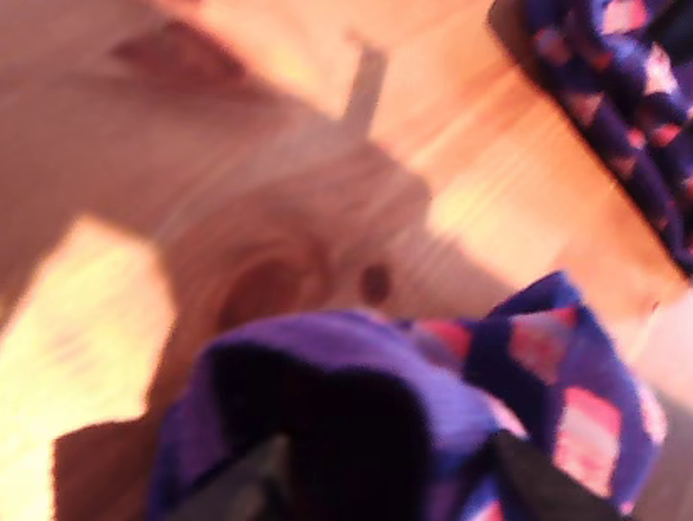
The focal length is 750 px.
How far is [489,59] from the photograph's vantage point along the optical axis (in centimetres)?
30.9

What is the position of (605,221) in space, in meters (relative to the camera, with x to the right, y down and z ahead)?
(0.106, -0.016, 0.309)

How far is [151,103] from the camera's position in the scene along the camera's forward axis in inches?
8.60

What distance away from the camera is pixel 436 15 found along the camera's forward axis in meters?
0.302

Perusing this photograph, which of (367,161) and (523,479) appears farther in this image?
(367,161)

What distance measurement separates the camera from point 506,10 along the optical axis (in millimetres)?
328

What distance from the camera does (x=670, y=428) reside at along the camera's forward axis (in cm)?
28.1

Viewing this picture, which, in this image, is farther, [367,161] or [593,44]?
[593,44]

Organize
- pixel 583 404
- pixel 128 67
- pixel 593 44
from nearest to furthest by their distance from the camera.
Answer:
pixel 583 404, pixel 128 67, pixel 593 44

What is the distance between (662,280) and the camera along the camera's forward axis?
0.313m

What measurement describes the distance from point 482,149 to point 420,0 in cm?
6.5

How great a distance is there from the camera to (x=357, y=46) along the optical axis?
27.2 cm

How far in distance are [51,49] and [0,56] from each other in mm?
13

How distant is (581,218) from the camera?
0.302 m

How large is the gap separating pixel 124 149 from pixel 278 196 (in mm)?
45

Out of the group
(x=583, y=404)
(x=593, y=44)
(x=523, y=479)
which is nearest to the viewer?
(x=523, y=479)

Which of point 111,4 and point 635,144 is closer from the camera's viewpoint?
point 111,4

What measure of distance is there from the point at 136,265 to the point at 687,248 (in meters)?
0.233

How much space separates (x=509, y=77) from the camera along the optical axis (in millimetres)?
311

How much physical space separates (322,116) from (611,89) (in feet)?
0.429

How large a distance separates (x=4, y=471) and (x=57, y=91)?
9.9 centimetres

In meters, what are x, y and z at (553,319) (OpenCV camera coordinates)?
(0.052, 0.015, 0.189)

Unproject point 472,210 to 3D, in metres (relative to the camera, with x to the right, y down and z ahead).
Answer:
(0.045, -0.018, 0.271)
